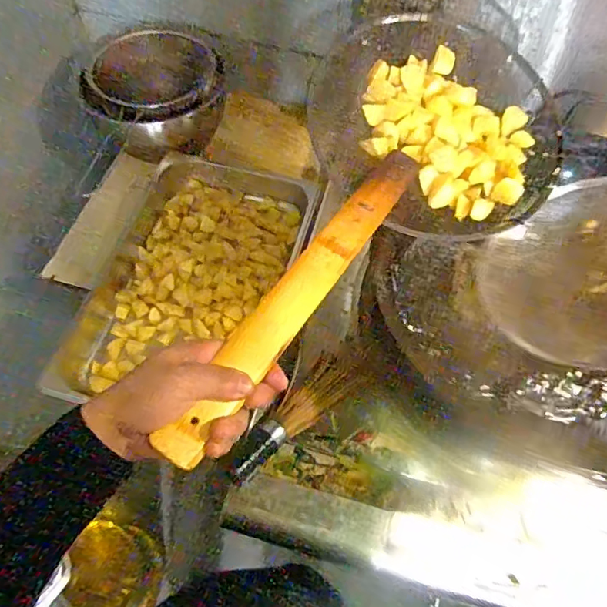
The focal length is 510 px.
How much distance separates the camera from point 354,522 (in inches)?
28.17

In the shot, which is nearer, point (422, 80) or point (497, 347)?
point (422, 80)

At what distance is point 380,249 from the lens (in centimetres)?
78.4

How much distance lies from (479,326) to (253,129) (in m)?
0.703

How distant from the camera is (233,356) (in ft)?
1.301

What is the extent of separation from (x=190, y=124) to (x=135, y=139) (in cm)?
12.7

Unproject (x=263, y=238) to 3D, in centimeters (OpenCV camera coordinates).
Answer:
(-8.1, -13.0, 101.0)

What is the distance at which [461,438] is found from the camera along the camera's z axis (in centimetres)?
75.6

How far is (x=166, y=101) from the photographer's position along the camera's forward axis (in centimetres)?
102.8

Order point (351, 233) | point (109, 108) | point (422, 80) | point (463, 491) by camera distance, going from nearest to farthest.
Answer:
1. point (351, 233)
2. point (422, 80)
3. point (463, 491)
4. point (109, 108)

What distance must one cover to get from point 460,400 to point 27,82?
88.5 cm

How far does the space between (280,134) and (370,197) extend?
28.99 inches

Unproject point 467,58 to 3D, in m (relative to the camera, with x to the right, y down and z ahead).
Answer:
(0.276, -0.413, 0.853)

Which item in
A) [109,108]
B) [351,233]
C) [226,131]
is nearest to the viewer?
[351,233]

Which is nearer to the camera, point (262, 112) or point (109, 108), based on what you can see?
point (109, 108)

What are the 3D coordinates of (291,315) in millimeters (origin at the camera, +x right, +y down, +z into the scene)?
(-10, 10, 425)

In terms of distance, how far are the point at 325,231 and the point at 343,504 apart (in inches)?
16.78

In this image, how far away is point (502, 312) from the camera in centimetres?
75.5

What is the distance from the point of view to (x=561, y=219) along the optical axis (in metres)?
0.713

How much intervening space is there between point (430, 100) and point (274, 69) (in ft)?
2.084

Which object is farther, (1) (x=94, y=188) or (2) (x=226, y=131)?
(2) (x=226, y=131)

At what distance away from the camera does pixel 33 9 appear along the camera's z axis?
819 mm

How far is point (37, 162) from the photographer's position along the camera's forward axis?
35.02 inches
